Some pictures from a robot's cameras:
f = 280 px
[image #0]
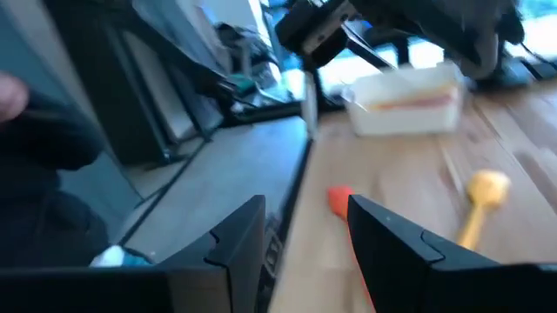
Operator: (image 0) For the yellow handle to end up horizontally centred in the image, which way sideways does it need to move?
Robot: Left
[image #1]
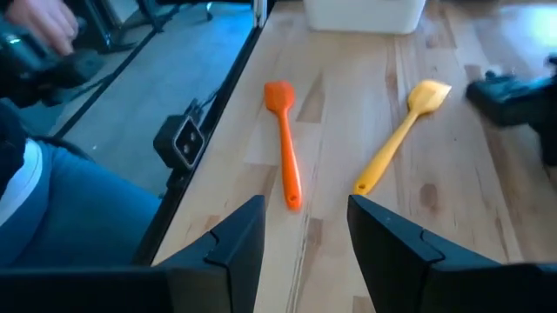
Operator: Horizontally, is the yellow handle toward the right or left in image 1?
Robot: Right
